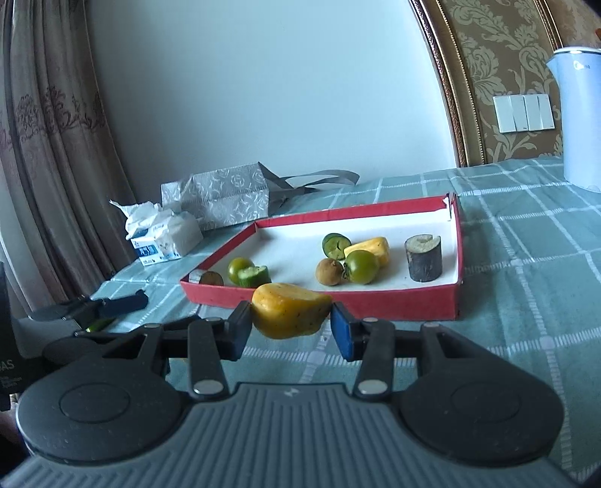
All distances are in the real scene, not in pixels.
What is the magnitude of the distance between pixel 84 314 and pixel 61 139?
0.99 m

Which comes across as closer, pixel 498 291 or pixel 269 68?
pixel 498 291

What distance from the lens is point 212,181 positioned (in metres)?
0.59

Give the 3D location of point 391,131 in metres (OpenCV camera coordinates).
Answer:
(0.271, -0.289, 0.677)

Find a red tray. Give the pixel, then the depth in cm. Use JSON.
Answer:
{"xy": [375, 300], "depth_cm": 20.3}

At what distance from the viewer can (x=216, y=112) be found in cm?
83.8

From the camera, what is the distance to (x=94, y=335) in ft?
0.52

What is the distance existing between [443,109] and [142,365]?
0.78 m

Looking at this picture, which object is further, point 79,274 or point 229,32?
point 79,274

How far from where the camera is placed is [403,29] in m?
0.53

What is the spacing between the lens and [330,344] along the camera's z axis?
0.21 meters

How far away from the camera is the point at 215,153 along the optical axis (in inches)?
35.76

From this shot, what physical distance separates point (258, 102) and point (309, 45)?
0.23 meters

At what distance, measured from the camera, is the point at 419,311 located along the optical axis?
0.628 ft

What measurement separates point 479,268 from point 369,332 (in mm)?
203

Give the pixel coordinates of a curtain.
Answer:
(49, 151)

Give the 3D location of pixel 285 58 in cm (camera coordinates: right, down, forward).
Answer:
(-1.3, -51.9, 68.4)

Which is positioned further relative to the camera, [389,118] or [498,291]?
[389,118]

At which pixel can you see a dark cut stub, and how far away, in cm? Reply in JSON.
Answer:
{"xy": [423, 258], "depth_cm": 22.6}

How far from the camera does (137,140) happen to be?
3.297 feet
